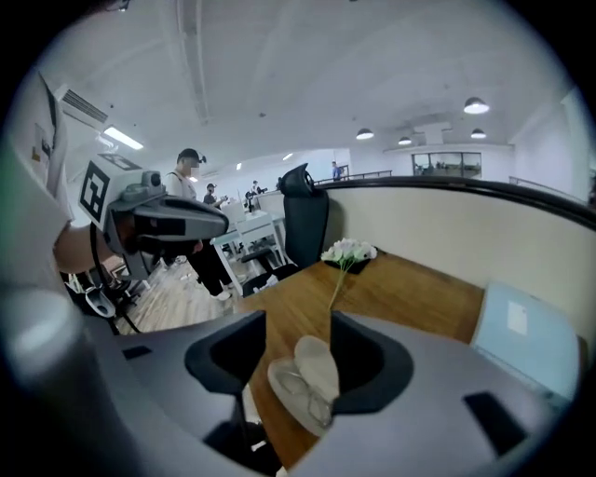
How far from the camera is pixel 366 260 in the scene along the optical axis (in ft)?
1.669

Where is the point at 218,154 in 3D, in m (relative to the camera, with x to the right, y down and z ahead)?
(-2.465, -2.626, 3.538)

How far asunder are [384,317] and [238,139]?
486.7cm

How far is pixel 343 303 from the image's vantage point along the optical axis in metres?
0.362

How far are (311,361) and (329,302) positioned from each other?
18.5 centimetres

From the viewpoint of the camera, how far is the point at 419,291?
314mm

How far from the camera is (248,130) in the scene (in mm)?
3321

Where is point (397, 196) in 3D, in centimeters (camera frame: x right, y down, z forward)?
(33.8, -15.4, 41.9)

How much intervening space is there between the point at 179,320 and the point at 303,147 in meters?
5.437

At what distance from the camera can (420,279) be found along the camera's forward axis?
0.350m

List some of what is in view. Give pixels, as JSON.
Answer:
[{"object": "glasses", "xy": [314, 407]}]

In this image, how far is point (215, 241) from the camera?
124.8 centimetres

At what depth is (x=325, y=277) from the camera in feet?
1.587

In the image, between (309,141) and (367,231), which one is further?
(309,141)

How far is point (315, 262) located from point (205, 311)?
1.758m

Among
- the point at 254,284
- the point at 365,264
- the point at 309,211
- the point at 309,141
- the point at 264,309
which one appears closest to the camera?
the point at 264,309

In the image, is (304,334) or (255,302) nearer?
(304,334)

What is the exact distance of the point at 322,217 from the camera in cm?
64.4
